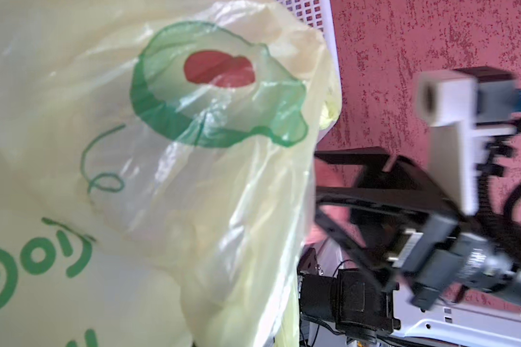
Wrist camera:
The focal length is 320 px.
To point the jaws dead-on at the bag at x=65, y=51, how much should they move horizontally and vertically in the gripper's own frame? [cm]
left: 3.4 centimeters, up: 7.0 centimeters
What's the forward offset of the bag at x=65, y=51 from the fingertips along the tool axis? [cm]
0.7 centimeters
